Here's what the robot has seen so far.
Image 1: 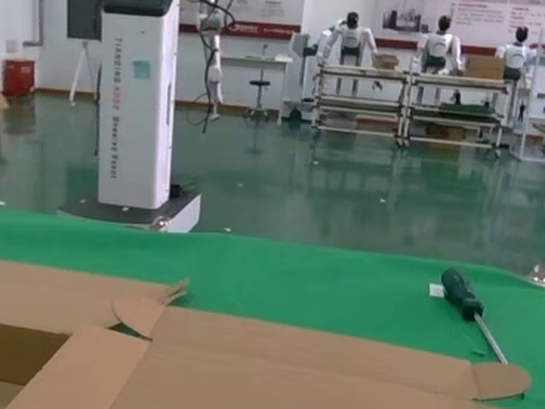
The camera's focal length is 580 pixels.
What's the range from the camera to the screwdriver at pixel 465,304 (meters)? 0.64
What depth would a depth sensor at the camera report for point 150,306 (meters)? 0.46
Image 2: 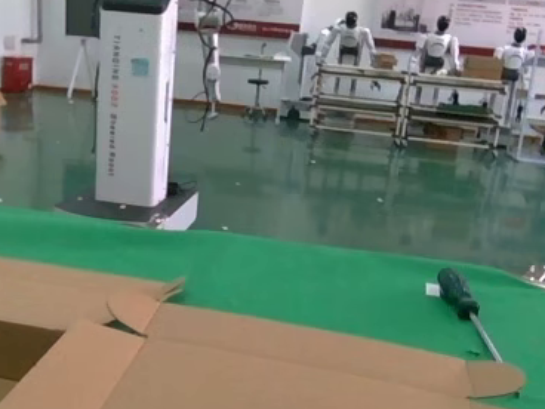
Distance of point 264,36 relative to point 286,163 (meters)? 2.34
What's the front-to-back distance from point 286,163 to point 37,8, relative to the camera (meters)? 2.05
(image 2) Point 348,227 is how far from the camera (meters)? 3.58
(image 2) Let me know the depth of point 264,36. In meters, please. 6.69
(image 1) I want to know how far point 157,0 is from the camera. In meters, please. 2.45
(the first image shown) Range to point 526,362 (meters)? 0.56
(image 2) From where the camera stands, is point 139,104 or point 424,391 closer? point 424,391
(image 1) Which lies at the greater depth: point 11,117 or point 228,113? point 228,113
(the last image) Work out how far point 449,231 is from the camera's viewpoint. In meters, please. 3.68
